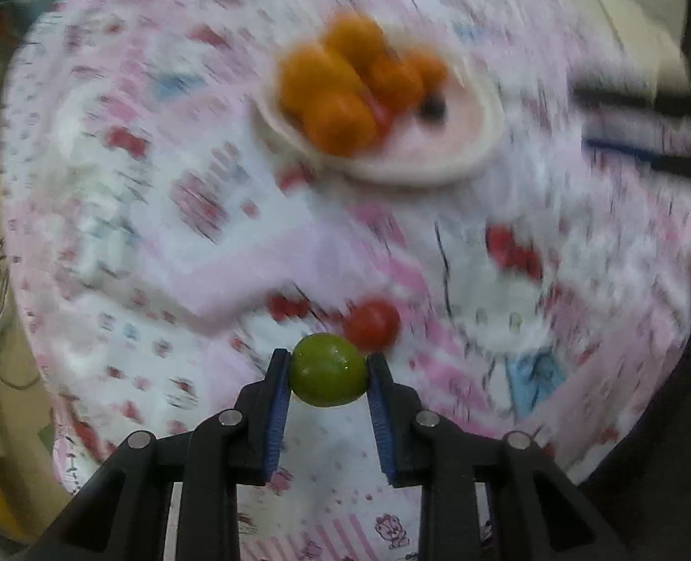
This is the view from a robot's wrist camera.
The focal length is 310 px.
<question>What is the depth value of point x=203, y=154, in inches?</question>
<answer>7.2 in.</answer>
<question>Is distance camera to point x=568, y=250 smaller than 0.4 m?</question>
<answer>yes</answer>
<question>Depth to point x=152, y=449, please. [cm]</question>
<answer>I'd say 5.7 cm.</answer>
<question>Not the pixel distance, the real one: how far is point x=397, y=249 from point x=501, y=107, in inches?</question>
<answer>About 6.2 in, straight-line.</answer>
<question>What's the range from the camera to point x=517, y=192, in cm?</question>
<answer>20.6 cm or so.</answer>
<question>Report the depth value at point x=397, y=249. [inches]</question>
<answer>Roughly 7.7 in.</answer>
